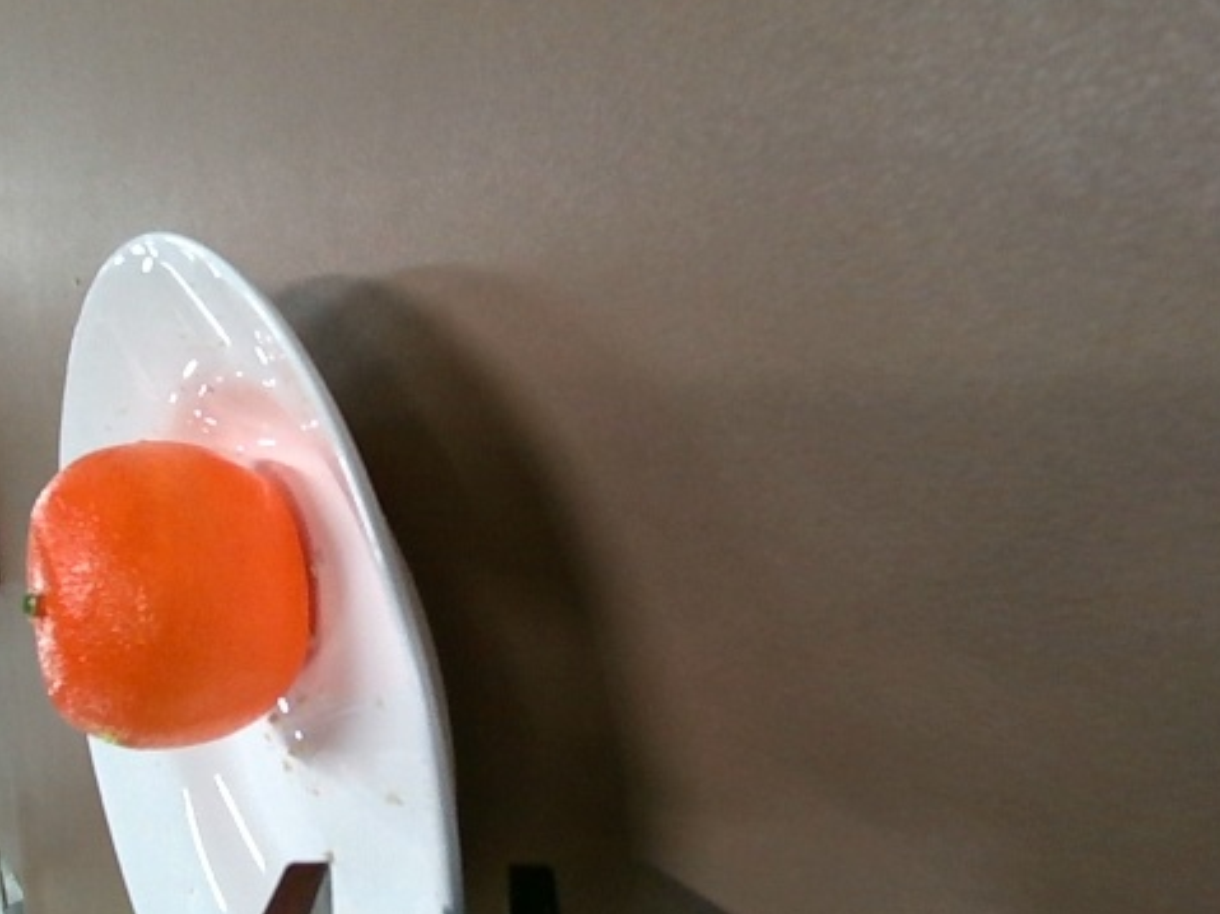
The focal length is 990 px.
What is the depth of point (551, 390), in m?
0.168
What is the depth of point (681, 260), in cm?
14.2
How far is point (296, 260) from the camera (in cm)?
23.6
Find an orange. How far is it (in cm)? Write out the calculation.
Pixel: (164, 548)
Opposite edges: (168, 444), (168, 747)
Span in pixels = 747 - 444 = 303 px
Physical span ≈ 7.0 cm
Distance = focal length × physical span / span in pixels = 990 × 7.0 / 303 = 22.9 cm
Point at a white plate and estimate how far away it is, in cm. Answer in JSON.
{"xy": [182, 352], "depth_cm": 24.3}
